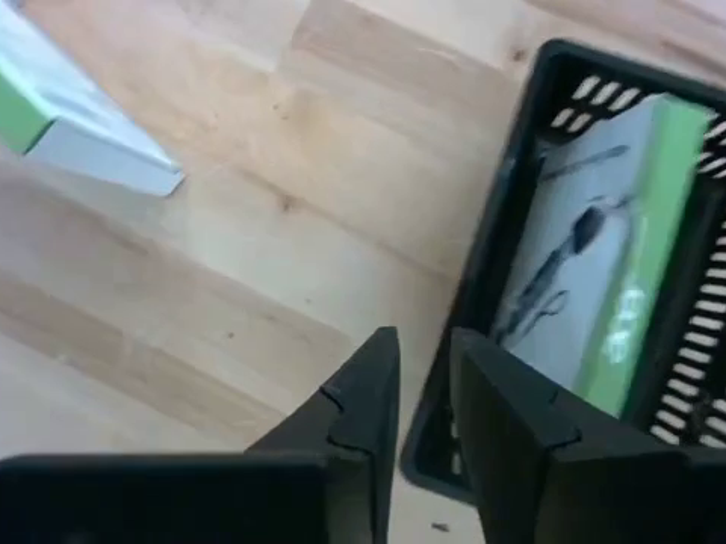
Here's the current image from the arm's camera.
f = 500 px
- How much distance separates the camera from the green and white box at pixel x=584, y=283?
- 13.9 cm
